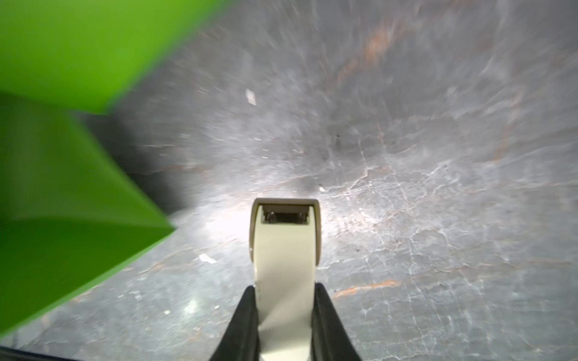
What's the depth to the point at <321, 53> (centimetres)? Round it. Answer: 13 centimetres
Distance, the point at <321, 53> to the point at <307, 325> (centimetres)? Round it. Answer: 14 centimetres
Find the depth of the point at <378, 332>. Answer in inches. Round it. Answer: 7 inches
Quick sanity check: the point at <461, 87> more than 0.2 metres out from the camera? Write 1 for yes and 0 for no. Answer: 0
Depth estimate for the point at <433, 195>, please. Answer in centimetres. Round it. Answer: 14 centimetres
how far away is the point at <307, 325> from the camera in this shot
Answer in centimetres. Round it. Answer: 8 centimetres
